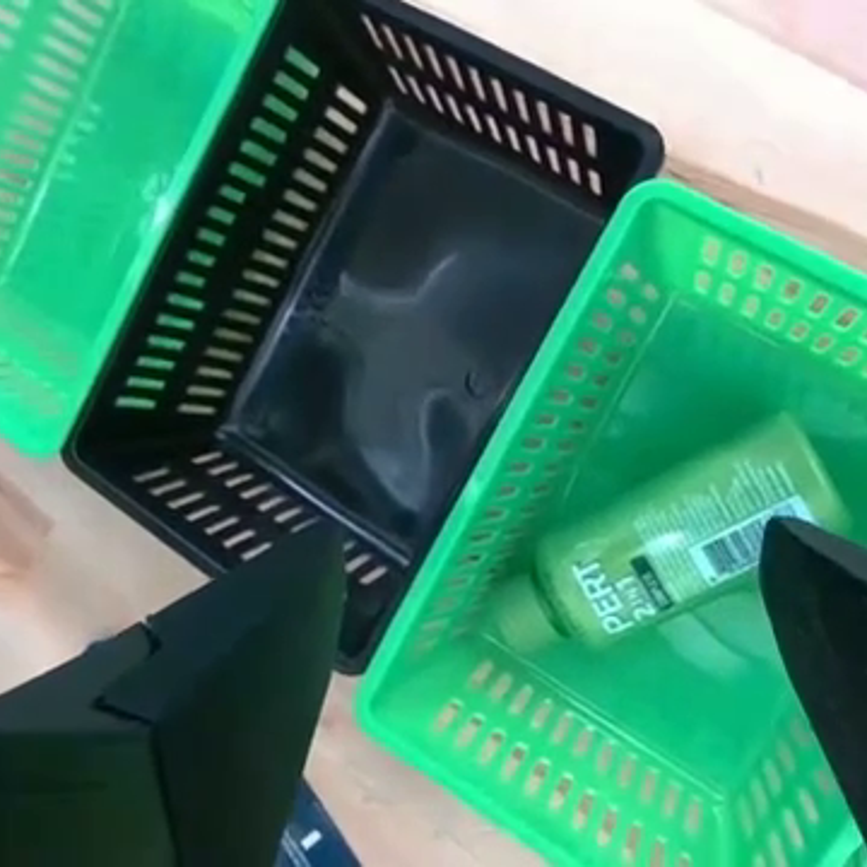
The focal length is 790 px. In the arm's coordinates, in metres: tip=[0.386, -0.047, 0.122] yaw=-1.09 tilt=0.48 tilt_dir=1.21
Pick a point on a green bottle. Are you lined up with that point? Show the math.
Green bottle: pixel (682, 559)
Going straight down, the gripper lands at: (664, 499)
Error right in the image ≈ 0.005 m
Error up in the image ≈ -0.015 m
Image right, in the arm's axes = (cos(yaw), sin(yaw)) = (cos(-1.09), sin(-1.09)) = (0.462, -0.887)
Image up, in the arm's axes = (-sin(yaw), cos(yaw)) = (0.887, 0.462)
Move = error right × image right + error up × image up = 0.005 × (0.462, -0.887) + (-0.015) × (0.887, 0.462) = (-0.011, -0.011) m
Target = tip + move = (0.386, -0.047) + (-0.011, -0.011) = (0.375, -0.058) m
Distance to move = √((-0.011)² + (-0.011)²) = 0.016 m
Lined up (within 0.02 m)? 0.016 < 0.02, so yes
